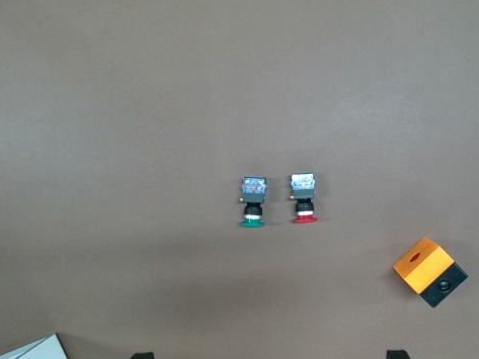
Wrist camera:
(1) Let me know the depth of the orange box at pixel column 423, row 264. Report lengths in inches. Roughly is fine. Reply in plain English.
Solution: The distance from the camera to the orange box at pixel column 423, row 264 is 23 inches.
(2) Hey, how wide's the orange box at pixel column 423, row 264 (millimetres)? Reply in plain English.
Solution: The physical width of the orange box at pixel column 423, row 264 comes out to 69 millimetres.
